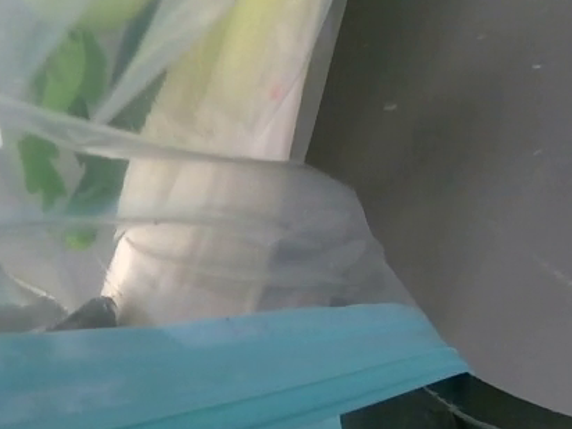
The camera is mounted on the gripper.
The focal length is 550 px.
Query: What is the fingertip distance to the fake food at pixel (207, 222)? Roughly is fine.
Result: 5 centimeters.
